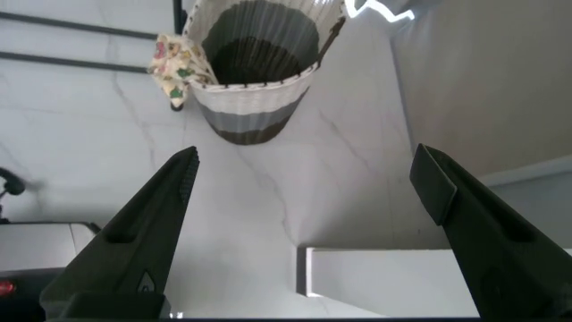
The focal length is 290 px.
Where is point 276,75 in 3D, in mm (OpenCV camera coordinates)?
(-24, -327, 1113)

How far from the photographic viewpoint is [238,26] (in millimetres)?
923

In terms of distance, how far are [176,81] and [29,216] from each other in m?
0.617

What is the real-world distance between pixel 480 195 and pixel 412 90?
1.309m

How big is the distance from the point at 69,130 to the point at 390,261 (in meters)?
0.988

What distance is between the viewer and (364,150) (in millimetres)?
1214

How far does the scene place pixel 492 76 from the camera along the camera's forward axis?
101.5 centimetres

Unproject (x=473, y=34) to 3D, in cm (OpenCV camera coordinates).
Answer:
(73.4, -48.6, 110.1)

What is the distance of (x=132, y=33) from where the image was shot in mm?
1040

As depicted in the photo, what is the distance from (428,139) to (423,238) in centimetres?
41.0

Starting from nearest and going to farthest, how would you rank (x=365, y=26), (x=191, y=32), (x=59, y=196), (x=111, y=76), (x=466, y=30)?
(x=191, y=32), (x=59, y=196), (x=111, y=76), (x=466, y=30), (x=365, y=26)

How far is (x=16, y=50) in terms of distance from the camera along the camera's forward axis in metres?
0.914

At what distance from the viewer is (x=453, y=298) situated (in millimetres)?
450

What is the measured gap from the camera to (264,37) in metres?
1.011

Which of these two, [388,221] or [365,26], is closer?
[388,221]

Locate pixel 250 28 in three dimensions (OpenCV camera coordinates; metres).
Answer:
(-0.107, -0.441, 0.962)

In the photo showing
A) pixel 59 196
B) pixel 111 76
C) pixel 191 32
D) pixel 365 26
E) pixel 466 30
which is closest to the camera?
pixel 191 32

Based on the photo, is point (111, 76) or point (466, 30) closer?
point (111, 76)

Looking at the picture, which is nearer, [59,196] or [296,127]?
[59,196]

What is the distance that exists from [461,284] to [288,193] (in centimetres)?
67.4

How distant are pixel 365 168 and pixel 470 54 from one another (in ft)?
1.939

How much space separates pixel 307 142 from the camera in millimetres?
1145

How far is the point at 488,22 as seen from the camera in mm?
1055
